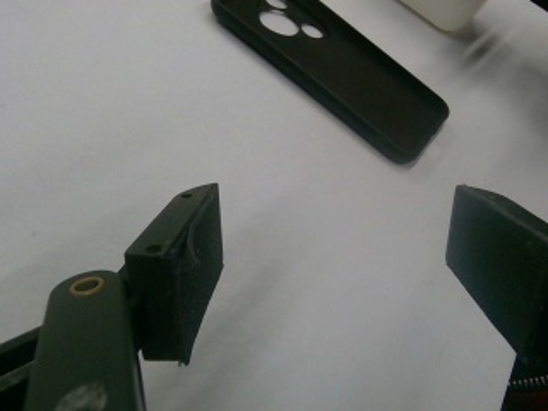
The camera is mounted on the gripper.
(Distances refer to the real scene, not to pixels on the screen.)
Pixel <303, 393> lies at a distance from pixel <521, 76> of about 352 mm.
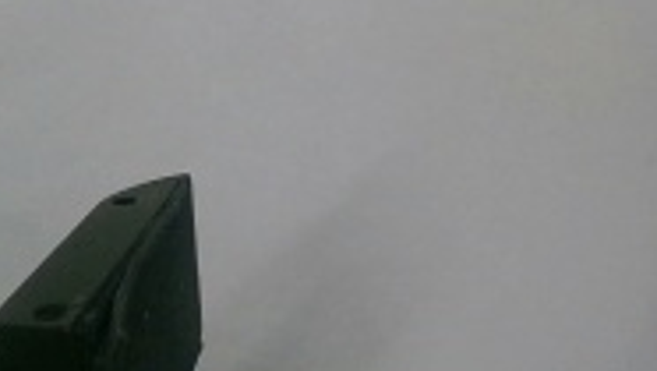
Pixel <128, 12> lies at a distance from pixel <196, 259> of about 92 mm.
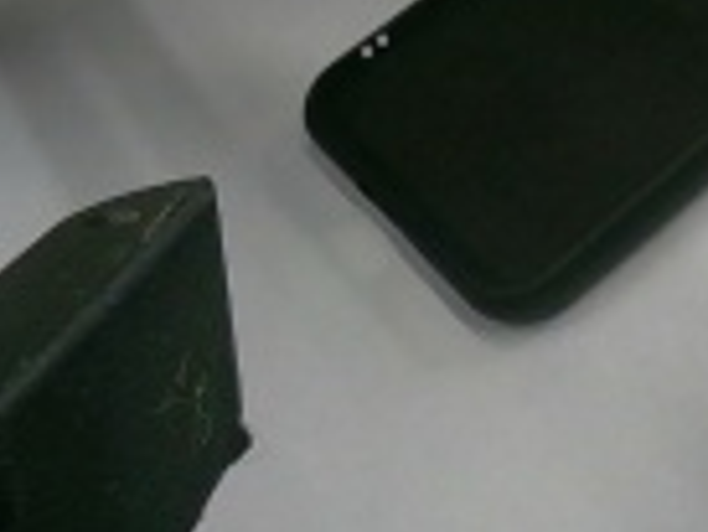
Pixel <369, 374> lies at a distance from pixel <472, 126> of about 55 mm.
